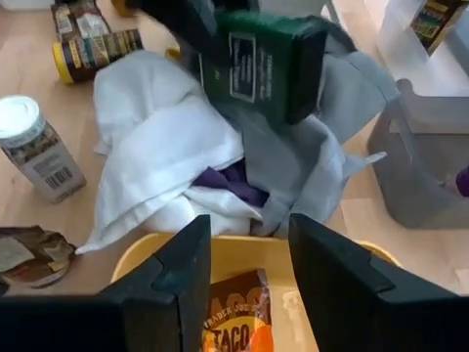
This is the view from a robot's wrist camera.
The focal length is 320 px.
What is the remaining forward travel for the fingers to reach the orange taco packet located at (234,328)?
roughly 9.7 cm
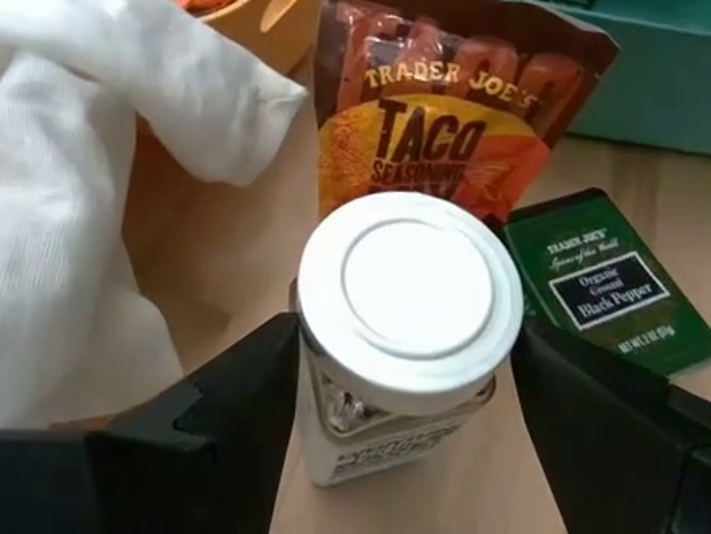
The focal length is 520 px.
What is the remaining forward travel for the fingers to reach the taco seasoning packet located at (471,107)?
roughly 6.2 cm
